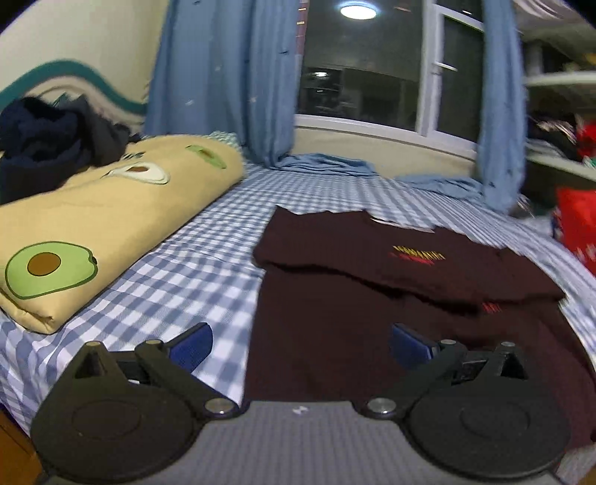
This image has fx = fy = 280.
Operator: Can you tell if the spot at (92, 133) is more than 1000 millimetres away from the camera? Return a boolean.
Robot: false
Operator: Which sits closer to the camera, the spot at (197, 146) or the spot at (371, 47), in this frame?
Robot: spot at (197, 146)
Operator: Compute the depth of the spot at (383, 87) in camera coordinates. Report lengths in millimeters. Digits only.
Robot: 1422
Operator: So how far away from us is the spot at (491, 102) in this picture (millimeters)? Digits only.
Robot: 1090
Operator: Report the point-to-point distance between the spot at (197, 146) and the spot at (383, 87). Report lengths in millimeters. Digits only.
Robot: 1283
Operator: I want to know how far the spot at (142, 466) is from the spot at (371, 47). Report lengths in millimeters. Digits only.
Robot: 1933
